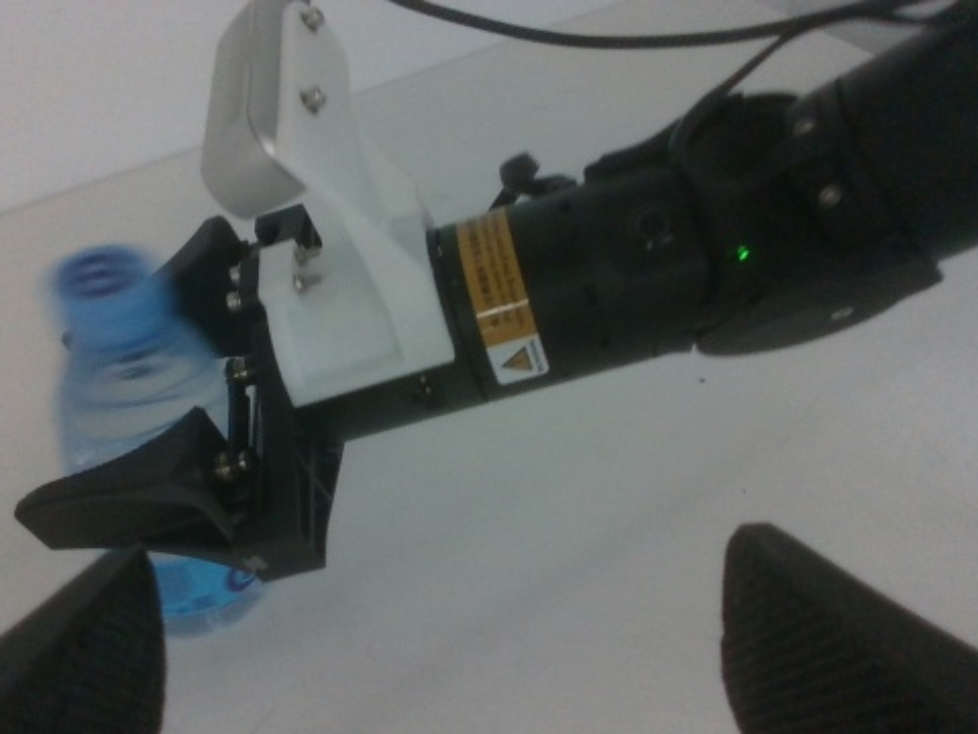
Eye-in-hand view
1. Not the length, the width: how wide is the blue cap near x=117, y=298?
(1) 2.9cm
(2) 5.0cm
(3) 8.7cm
(4) 15.0cm
(1)
2. What's the spatial distance between the bottle near x=143, y=370 and the blue cap near x=117, y=298?
(1) 5.0cm
(2) 1.1cm
(3) 2.3cm
(4) 0.5cm
(3)
3. How far off is the bottle near x=143, y=370 from whoever took this picture?
(1) 53.7cm
(2) 27.4cm
(2)
